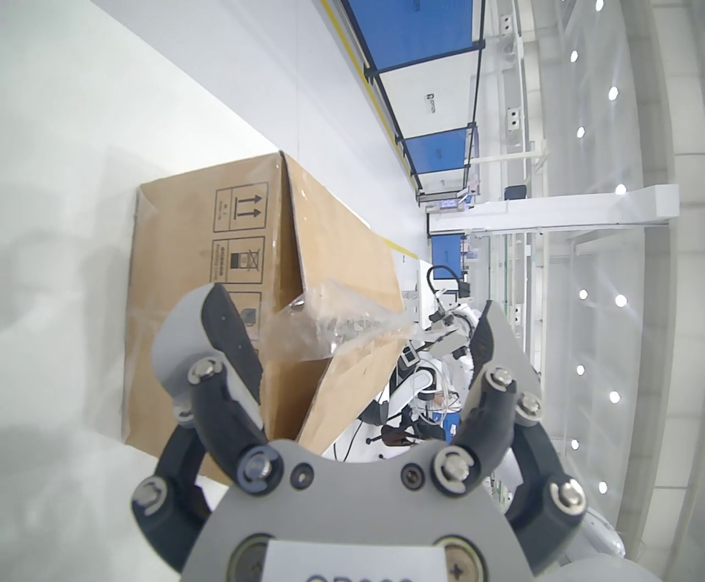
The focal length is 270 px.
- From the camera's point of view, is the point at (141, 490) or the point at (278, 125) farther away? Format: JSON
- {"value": "point at (278, 125)"}
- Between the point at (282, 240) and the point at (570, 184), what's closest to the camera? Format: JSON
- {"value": "point at (282, 240)"}
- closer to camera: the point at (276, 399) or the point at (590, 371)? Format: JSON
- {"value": "point at (276, 399)"}
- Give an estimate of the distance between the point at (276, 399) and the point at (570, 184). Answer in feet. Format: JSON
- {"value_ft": 23}
